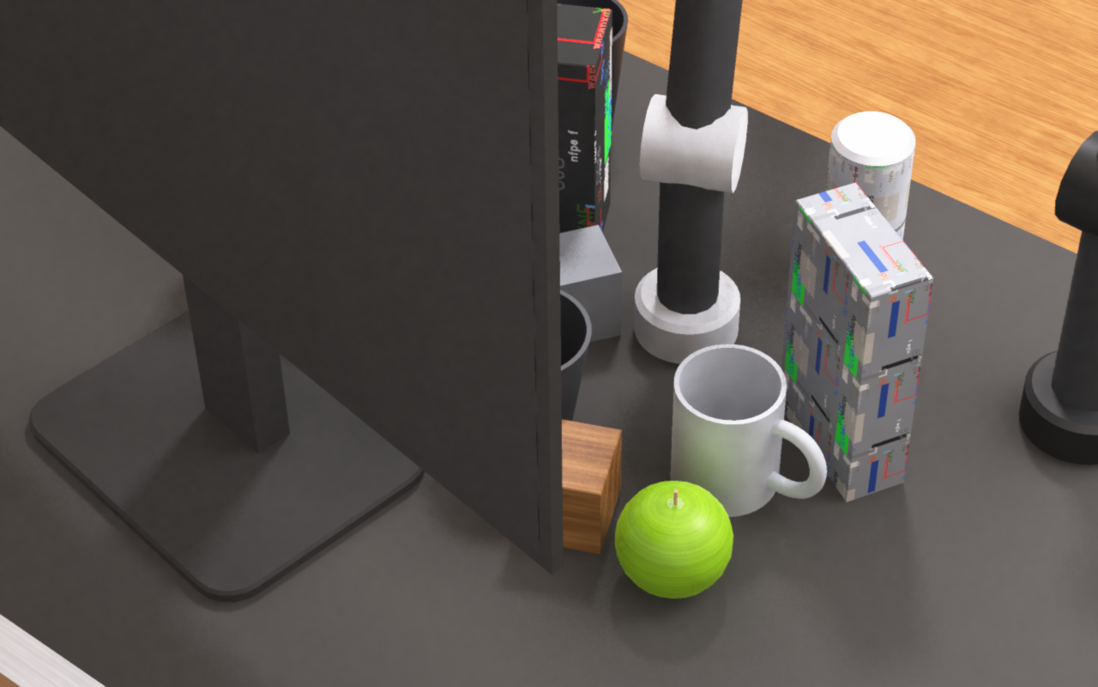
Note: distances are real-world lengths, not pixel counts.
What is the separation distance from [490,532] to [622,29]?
1.292 feet

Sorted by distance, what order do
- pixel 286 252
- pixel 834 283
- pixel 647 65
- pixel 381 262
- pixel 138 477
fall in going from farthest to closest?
pixel 647 65 > pixel 138 477 > pixel 834 283 > pixel 286 252 > pixel 381 262

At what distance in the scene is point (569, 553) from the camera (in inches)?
53.57

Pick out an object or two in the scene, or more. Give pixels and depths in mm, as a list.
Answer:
- box (853, 338): 1305 mm
- mug (739, 446): 1336 mm

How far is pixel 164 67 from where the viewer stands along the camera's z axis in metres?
1.208

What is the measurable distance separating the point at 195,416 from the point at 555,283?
0.471m

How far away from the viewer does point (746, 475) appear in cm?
135.6

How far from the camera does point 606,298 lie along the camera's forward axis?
146.7cm

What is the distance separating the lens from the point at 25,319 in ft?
4.962

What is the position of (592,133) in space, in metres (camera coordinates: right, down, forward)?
(0.028, -0.136, 1.466)

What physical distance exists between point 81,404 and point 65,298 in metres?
0.113

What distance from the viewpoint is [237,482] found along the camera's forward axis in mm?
1392

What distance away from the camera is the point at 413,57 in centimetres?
100.9

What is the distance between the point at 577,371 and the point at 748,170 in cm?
30.4

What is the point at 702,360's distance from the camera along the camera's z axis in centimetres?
137.0

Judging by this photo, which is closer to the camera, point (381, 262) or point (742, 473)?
point (381, 262)

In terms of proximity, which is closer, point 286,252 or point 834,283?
point 286,252

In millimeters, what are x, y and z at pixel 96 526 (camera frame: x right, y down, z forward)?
(-276, 112, 1380)
